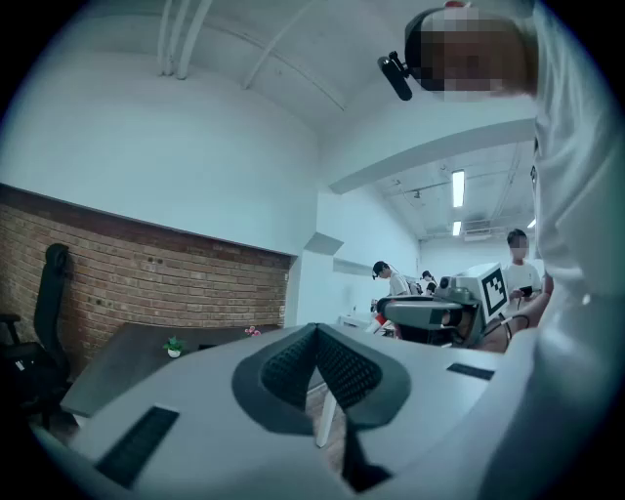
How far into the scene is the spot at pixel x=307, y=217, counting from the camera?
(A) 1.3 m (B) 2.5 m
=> (A) 1.3 m
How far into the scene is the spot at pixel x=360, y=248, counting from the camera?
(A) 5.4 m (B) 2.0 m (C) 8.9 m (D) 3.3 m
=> (B) 2.0 m
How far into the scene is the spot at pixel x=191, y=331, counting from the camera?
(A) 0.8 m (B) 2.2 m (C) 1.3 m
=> (A) 0.8 m
